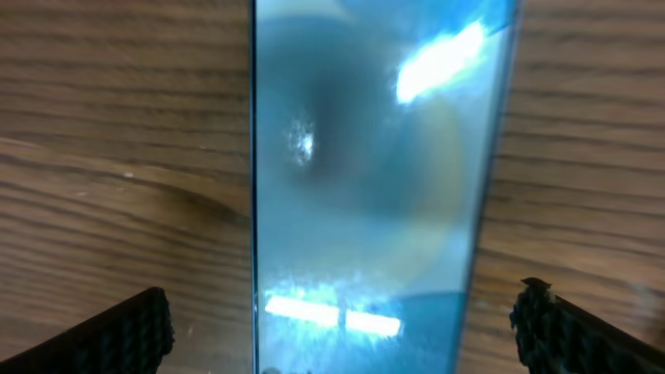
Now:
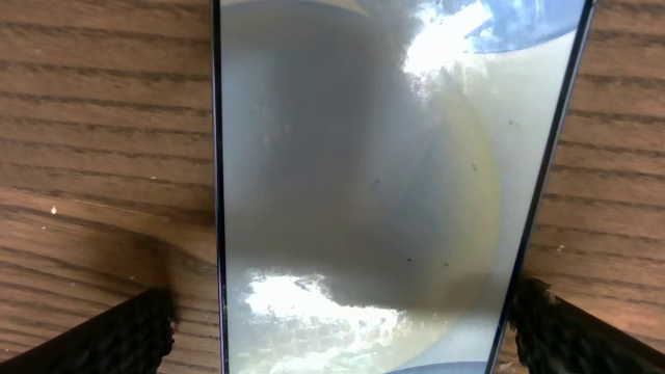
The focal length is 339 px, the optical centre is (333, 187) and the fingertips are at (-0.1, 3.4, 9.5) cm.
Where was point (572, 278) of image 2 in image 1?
[530, 225]
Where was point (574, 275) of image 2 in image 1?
[531, 223]
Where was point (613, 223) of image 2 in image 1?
[557, 179]
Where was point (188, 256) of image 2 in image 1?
[227, 209]
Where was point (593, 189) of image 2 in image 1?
[538, 150]
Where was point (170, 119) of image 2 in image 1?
[217, 104]
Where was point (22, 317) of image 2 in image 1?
[100, 262]
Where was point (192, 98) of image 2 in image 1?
[234, 88]
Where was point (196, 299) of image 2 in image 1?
[232, 246]
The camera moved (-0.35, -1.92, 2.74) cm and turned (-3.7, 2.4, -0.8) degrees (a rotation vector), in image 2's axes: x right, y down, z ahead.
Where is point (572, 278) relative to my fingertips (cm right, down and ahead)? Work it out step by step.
Match in image 1: (530, 225)
Lens distortion: small
With the camera's turn undone = (530, 225) rotated by (3.7, -2.4, 0.8) degrees = (510, 205)
Shift in y = 205 - 278 = -73 px
Pixels from centre = 205 - 187 = 18 px
Depth = (focal length * move down - pixels from centre * move ahead) / shift = (339 * (-1.92) - 18 * 2.74) / (-73) = (-650.88 - 49.32) / (-73) = -700.2 / (-73) = 9.6 cm
Right of the camera = (x - centre x) * depth / focal length = (572 - 333) * 9.6 / 339 = 6.8 cm
Down from the camera = (y - centre y) * depth / focal length = (278 - 187) * 9.6 / 339 = 2.6 cm
From the fingertips = (right, down, depth) - fingertips = (6.8, 2.6, 9.6) - (-0.1, 3.4, 9.5) = (6.9, -0.8, 0.1) cm
Between the fingers? no
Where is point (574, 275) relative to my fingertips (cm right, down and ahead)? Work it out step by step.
Match in image 1: (531, 223)
Lens distortion: small
With the camera's turn undone = (531, 223) rotated by (3.7, -2.4, 0.8) degrees = (511, 203)
Shift in y = 203 - 275 = -72 px
Pixels from centre = 203 - 187 = 16 px
Depth = (focal length * move down - pixels from centre * move ahead) / shift = (339 * (-1.92) - 16 * 2.74) / (-72) = (-650.88 - 43.84) / (-72) = -694.72 / (-72) = 9.6 cm
Right of the camera = (x - centre x) * depth / focal length = (574 - 333) * 9.6 / 339 = 6.8 cm
Down from the camera = (y - centre y) * depth / focal length = (275 - 187) * 9.6 / 339 = 2.5 cm
From the fingertips = (right, down, depth) - fingertips = (6.8, 2.5, 9.6) - (-0.1, 3.4, 9.5) = (6.9, -0.9, 0.1) cm
Between the fingers? no
